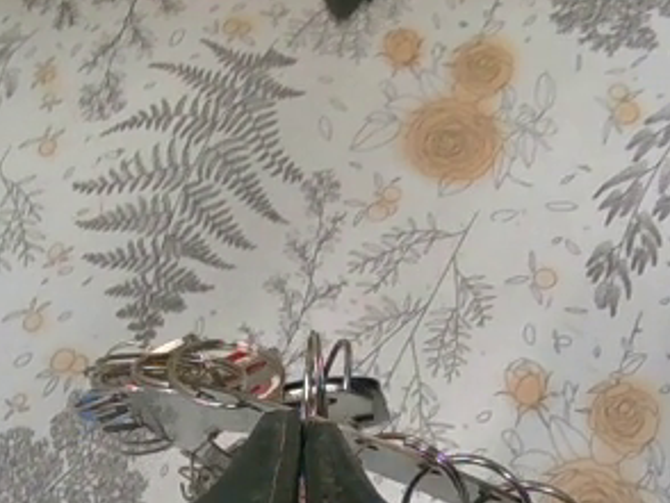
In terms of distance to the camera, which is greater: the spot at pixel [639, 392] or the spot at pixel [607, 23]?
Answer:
The spot at pixel [607, 23]
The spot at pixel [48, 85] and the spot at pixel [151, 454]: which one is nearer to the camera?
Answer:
The spot at pixel [151, 454]
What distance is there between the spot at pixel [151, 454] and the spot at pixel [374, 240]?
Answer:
Approximately 13 centimetres
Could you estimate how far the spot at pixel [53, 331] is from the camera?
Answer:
Approximately 38 centimetres
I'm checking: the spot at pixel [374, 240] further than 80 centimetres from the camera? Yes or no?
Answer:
No
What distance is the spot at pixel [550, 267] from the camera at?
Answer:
Approximately 38 centimetres
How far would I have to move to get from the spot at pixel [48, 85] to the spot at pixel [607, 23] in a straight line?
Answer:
Approximately 27 centimetres
